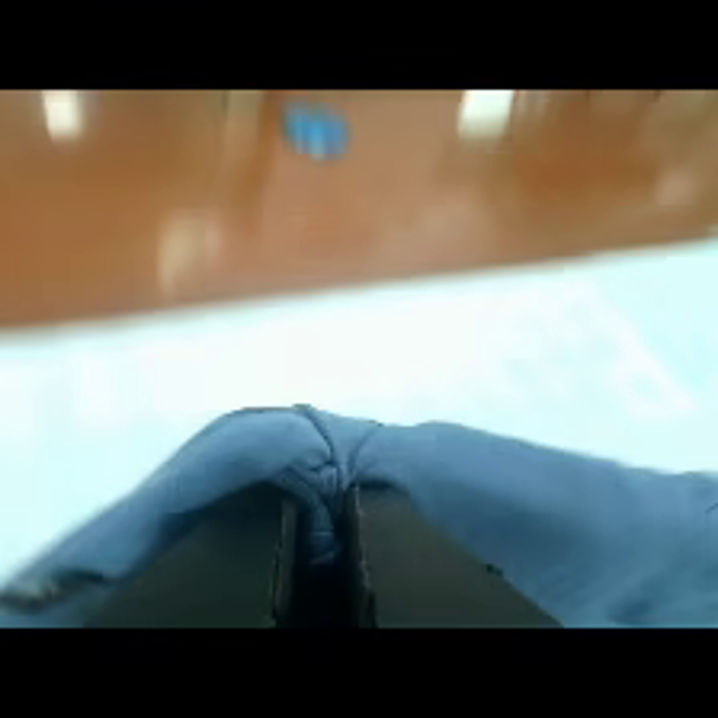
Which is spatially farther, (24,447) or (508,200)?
(508,200)

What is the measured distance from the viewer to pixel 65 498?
2.269 feet

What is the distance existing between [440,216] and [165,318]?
393 millimetres

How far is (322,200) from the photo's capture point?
38.05 inches

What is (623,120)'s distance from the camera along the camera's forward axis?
3.845ft

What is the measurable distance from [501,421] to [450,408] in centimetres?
5.9

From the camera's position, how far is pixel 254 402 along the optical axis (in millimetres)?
817

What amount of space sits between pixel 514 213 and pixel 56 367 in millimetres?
635

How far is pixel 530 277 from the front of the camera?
1.05 metres

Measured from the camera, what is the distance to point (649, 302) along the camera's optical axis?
1075mm

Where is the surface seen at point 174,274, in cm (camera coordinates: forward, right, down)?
(86.3, -17.9, -10.9)

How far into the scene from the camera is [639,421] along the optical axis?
920 millimetres

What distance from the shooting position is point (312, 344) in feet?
2.94

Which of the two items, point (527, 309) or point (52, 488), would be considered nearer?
point (52, 488)

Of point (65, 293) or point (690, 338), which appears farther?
point (690, 338)

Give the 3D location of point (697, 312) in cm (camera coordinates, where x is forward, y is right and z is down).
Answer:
(109.1, 51.4, -8.3)

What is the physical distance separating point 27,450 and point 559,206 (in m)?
0.77

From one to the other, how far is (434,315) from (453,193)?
0.649ft

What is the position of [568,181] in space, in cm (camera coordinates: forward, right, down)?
(111.3, 33.9, -27.5)

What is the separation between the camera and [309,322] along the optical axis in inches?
36.03

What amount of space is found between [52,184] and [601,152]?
791mm
